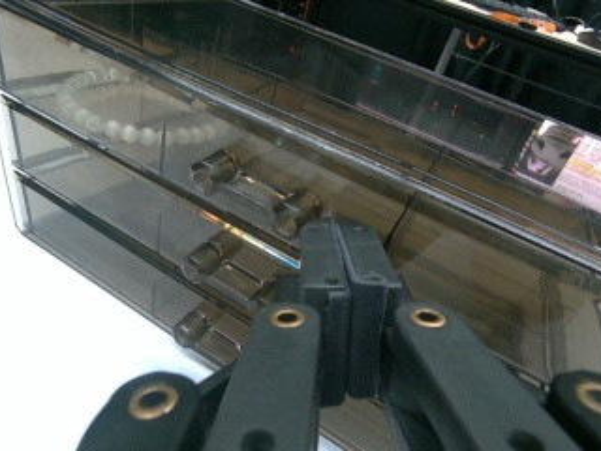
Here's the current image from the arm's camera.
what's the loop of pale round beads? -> a beaded bracelet
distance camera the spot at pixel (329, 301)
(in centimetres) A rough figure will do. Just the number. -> 7
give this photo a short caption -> robot gripper near clear plastic drawers
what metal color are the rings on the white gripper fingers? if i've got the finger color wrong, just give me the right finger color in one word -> black
